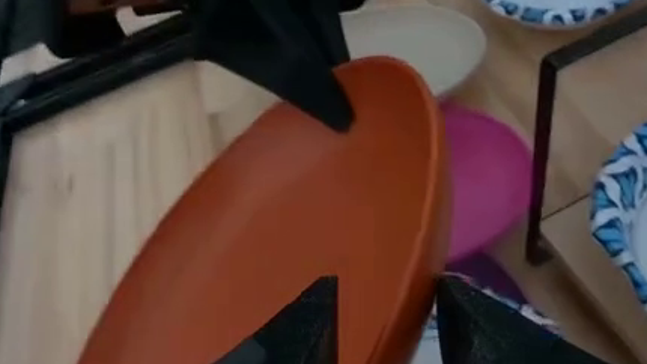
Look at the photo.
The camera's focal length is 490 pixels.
What's the fingertip-to-target distance if the target is the orange plate at (x=316, y=203)? Roughly is fine. Use a full sentence.
Answer:
Right now, the orange plate at (x=316, y=203) is 10 cm from the gripper tips.
